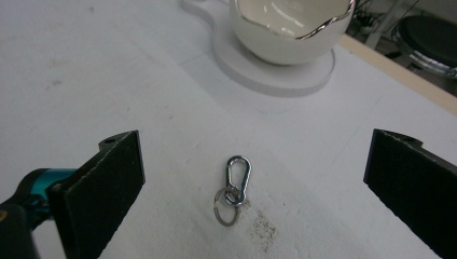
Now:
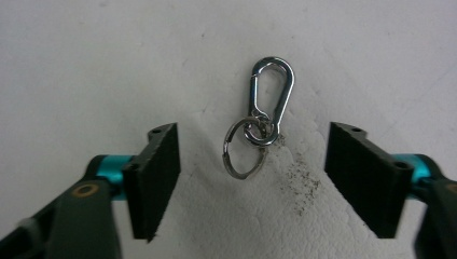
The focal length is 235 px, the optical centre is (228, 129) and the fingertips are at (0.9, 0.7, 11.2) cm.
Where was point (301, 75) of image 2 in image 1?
[255, 164]
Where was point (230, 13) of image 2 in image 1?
[212, 134]
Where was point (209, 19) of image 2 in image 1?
[201, 138]
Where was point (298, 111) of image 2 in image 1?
[256, 186]
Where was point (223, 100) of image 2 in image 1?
[211, 181]
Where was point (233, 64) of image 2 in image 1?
[216, 161]
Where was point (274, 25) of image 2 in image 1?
[237, 139]
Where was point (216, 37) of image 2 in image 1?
[205, 146]
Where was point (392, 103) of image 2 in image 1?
[310, 178]
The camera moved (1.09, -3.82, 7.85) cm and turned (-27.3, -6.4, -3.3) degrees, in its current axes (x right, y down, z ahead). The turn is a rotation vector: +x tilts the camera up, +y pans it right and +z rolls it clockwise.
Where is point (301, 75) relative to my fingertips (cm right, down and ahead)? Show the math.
Same point in image 1: (255, 164)
Lens distortion: small
Corrected for the turn = (255, 164) rotated by (27.3, 6.4, 3.3) degrees = (286, 51)
Shift in y = 51 − 75 = -24 px
Pixels from centre = 51 − 129 = -78 px
Depth = (focal length × move down − pixels from centre × move ahead) ÷ shift = (235 × (-3.82) − (-78) × 7.85) ÷ (-24) = (-897.7 − (-612.3)) ÷ (-24) = -285.4 ÷ (-24) = 11.9 cm
Right of the camera = (x − centre x) × depth ÷ focal length = (301 − 228) × 11.9 ÷ 235 = 3.7 cm
Down from the camera = (y − centre y) × depth ÷ focal length = (75 − 129) × 11.9 ÷ 235 = -2.7 cm
Offset = (right, down, depth) − fingertips = (3.7, -2.7, 11.9) − (0.9, 0.7, 11.2) = (2.8, -3.4, 0.7) cm
Would closing now pinch that exact spot? no
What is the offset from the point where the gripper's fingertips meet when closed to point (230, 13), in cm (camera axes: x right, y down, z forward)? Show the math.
Same point in image 1: (212, 134)
Lens distortion: small
Corrected for the turn = (212, 134) rotated by (27.3, 6.4, 3.3) degrees = (242, 14)
Shift in x = 242 − 230 = 12 px
Pixels from centre = 242 − 228 = 14 px
Depth = (focal length × move right − pixels from centre × move ahead) ÷ shift = (235 × 1.09 − 14 × 7.85) ÷ 12 = (256.15 − 109.9) ÷ 12 = 146.25 ÷ 12 = 12.2 cm
Right of the camera = (x − centre x) × depth ÷ focal length = (230 − 228) × 12.2 ÷ 235 = 0.1 cm
Down from the camera = (y − centre y) × depth ÷ focal length = (13 − 129) × 12.2 ÷ 235 = -6.0 cm
Offset = (right, down, depth) − fingertips = (0.1, -6.0, 12.2) − (0.9, 0.7, 11.2) = (-0.8, -6.7, 1.0) cm
Would closing now pinch that exact spot? no
